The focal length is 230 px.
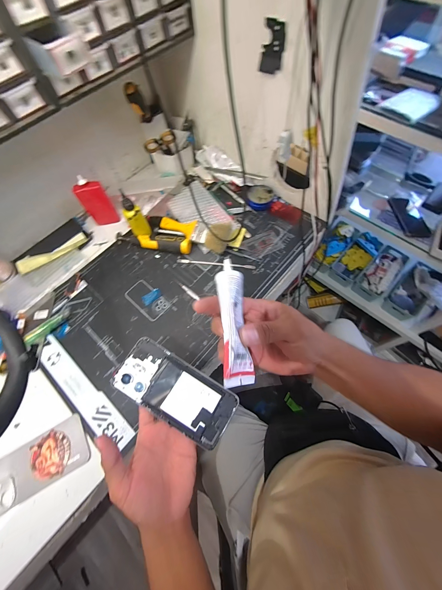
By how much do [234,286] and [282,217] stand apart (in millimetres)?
359

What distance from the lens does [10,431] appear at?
367mm

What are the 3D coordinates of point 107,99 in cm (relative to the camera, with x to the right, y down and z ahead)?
(-24.1, -41.3, 49.6)

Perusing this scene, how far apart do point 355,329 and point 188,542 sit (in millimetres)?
624

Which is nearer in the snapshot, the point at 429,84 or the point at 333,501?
the point at 333,501

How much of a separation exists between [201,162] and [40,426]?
0.654 meters

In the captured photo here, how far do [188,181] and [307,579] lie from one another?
0.673 m

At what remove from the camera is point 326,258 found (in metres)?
0.952

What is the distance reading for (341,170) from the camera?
41.7 cm

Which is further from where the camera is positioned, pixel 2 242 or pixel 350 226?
pixel 350 226

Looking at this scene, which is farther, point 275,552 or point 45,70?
point 45,70

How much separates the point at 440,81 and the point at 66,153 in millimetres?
844

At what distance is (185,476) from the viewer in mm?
298

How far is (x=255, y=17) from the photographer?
1.098 ft

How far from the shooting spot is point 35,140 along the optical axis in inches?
17.91

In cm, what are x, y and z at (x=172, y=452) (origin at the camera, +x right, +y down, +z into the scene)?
(-6.3, 20.6, 30.5)

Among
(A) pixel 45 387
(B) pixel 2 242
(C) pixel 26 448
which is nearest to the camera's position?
(C) pixel 26 448

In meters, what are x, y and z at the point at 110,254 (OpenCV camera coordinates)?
(-0.241, -0.089, 0.513)

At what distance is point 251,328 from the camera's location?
0.233m

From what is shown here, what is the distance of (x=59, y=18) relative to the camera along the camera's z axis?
29.2 centimetres

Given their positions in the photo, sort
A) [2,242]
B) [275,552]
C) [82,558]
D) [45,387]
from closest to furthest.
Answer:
[275,552]
[45,387]
[2,242]
[82,558]

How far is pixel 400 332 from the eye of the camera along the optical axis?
34.82 inches

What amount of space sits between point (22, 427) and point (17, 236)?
378mm
